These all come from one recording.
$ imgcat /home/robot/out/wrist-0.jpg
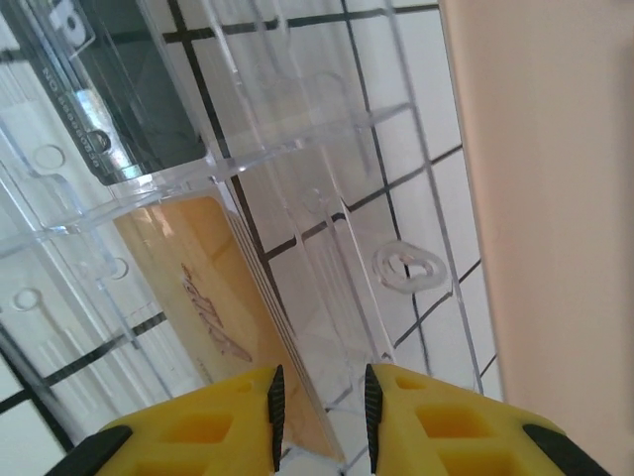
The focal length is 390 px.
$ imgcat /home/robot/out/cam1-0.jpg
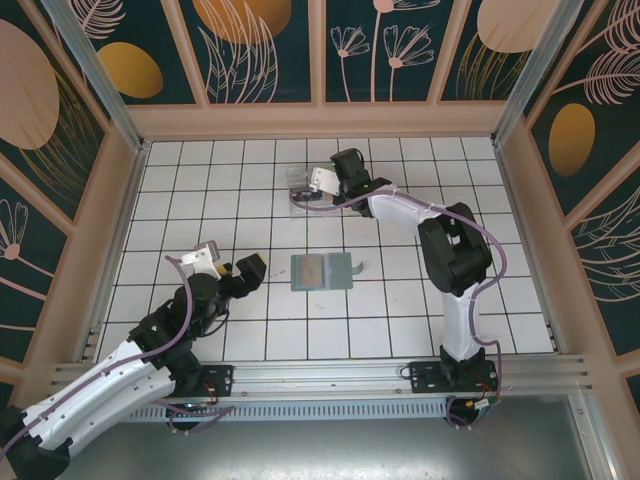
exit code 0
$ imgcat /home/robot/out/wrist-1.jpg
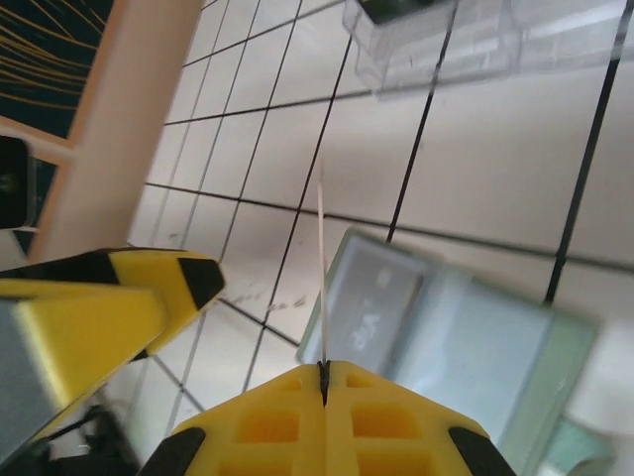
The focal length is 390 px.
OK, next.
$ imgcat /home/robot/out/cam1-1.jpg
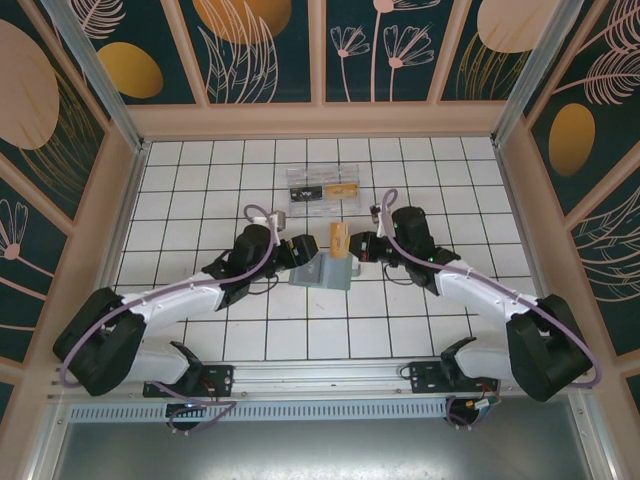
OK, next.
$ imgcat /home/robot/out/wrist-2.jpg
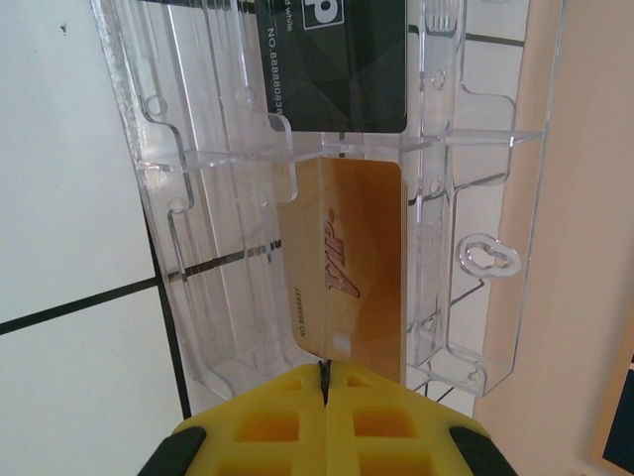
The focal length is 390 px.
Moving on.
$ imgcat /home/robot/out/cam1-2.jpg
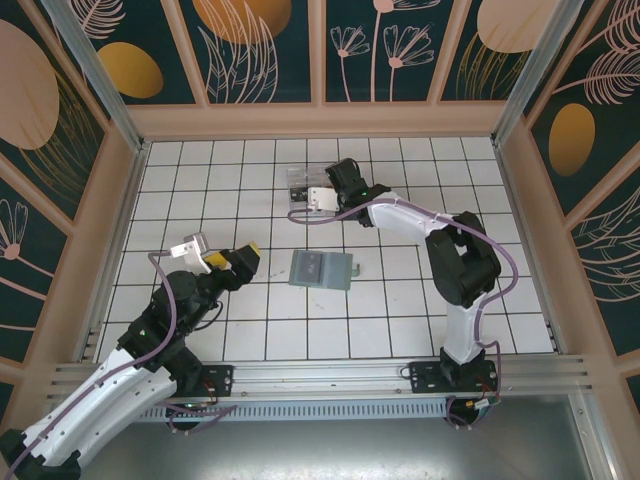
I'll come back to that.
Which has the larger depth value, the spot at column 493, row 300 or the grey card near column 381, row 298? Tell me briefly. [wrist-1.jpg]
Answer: Probably the grey card near column 381, row 298.
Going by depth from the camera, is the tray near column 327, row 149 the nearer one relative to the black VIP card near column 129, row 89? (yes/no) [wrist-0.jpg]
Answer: no
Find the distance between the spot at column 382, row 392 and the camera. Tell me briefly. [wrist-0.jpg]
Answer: Close to 76 millimeters.
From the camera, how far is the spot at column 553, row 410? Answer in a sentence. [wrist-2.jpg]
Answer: The camera is 393 millimeters from the spot at column 553, row 410.
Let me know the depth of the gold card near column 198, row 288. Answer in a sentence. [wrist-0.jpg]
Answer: It's 109 millimeters away.
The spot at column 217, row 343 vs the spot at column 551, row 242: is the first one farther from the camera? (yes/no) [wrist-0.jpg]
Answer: no
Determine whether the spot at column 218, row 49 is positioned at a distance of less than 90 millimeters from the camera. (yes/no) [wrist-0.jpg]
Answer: no
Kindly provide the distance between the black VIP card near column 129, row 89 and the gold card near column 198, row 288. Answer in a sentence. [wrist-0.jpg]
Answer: I get 53 millimeters.
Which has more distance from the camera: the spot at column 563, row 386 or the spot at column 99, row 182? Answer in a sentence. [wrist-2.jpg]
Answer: The more distant is the spot at column 563, row 386.
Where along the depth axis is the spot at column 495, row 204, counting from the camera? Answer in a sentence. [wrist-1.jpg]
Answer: That's 209 millimeters.
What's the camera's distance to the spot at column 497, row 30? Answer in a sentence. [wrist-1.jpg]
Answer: It's 230 millimeters away.
